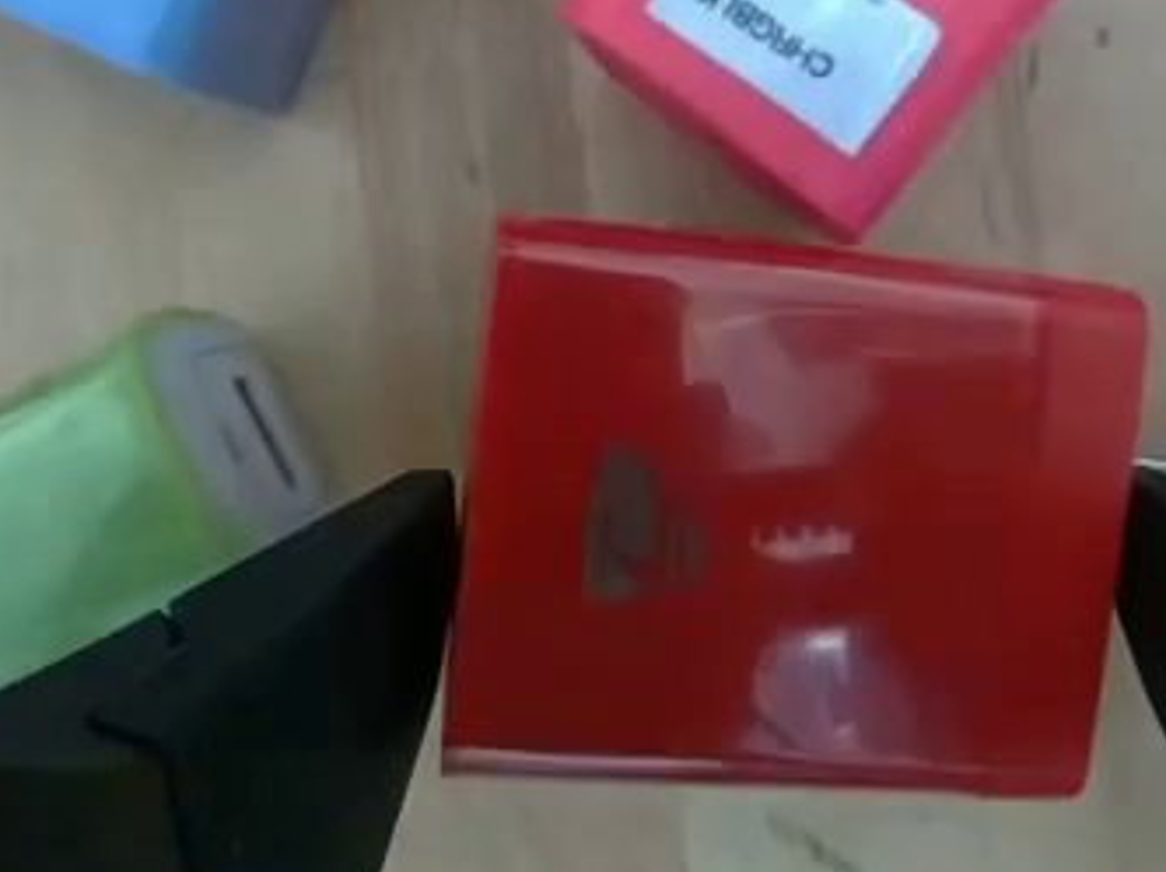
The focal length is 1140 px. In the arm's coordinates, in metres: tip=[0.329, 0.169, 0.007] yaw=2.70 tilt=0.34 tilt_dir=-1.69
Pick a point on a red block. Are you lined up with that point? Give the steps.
Red block: pixel (775, 516)
Where the gripper would land: (780, 513)
Gap right in the picture: about 0.000 m
Gap up in the picture: about 0.004 m
Picture right, in the arm's axes = (cos(yaw), sin(yaw)) = (cos(2.70), sin(2.70)) = (-0.904, 0.427)
Picture up, in the arm's axes = (-sin(yaw), cos(yaw)) = (-0.427, -0.904)
Move = gap right * picture right + gap up * picture up = 0.000 * (-0.904, 0.427) + 0.004 * (-0.427, -0.904) = (-0.002, -0.004) m
New position = tip + move = (0.329, 0.169) + (-0.002, -0.004) = (0.327, 0.165) m
Length of the move = sqrt((-0.002)^2 + (-0.004)^2) = 0.004 m
Lined up (within 0.02 m)? 0.004 < 0.02, so yes
